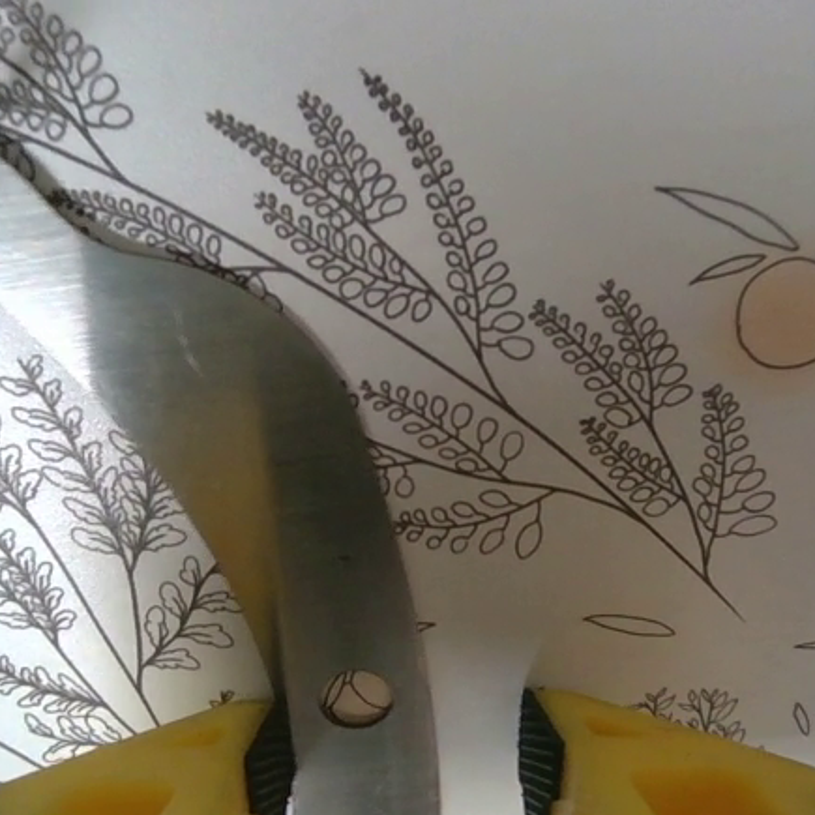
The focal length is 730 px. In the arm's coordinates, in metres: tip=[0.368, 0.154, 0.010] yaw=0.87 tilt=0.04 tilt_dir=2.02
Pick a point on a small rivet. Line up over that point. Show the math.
Small rivet: pixel (355, 699)
Going straight down, the gripper lands at: (402, 727)
Gap right in the image ≈ -0.006 m
Gap up in the image ≈ 0.005 m
Image right, in the arm's axes = (cos(yaw), sin(yaw)) = (cos(0.87), sin(0.87)) = (0.645, 0.764)
Image up, in the arm's axes = (-sin(yaw), cos(yaw)) = (-0.764, 0.645)
Move = gap right * image right + gap up * image up = -0.006 * (0.645, 0.764) + 0.005 * (-0.764, 0.645) = (-0.008, -0.001) m
New position = tip + move = (0.368, 0.154) + (-0.008, -0.001) = (0.360, 0.153) m
Length of the move = sqrt((-0.008)^2 + (-0.001)^2) = 0.008 m
Lined up already (within 0.02 m)? 0.008 < 0.02, so yes
